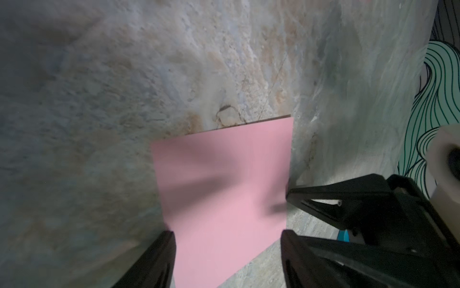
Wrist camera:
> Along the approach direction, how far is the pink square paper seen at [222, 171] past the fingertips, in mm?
32
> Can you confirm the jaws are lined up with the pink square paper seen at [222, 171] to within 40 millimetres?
yes
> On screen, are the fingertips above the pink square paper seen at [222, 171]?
no
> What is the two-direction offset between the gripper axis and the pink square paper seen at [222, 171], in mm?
left 3; up 22
